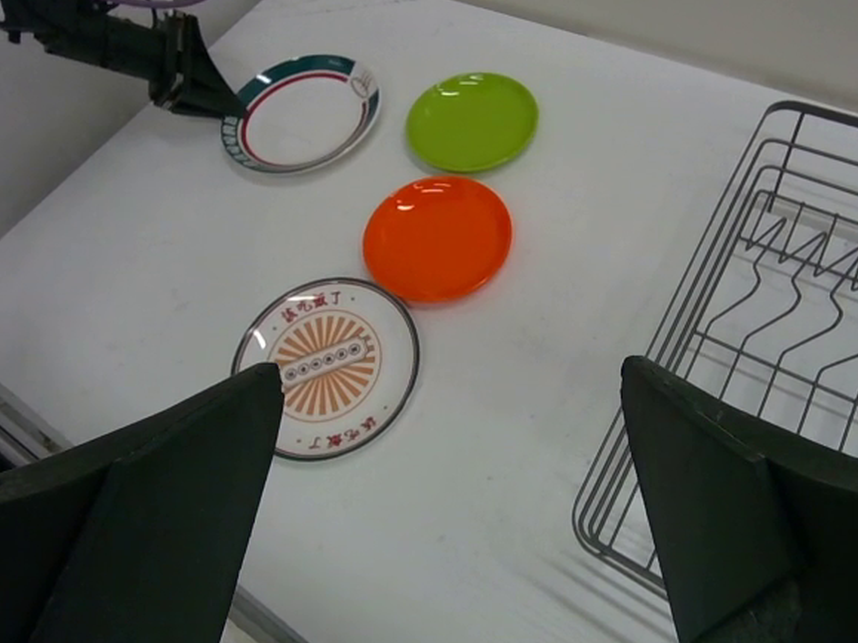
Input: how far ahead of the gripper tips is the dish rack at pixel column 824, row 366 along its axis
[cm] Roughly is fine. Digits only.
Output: 18
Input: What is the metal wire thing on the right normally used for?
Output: It is normally used for holding dishes while they dry or are stored.
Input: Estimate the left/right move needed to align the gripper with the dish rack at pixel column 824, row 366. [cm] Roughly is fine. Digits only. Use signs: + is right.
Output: +30
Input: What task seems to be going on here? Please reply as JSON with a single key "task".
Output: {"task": "picking up plates from the table, probably to put them in the rack"}
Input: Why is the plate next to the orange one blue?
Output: None of the plates beside the orange one is blue; the plain one next to it is green.
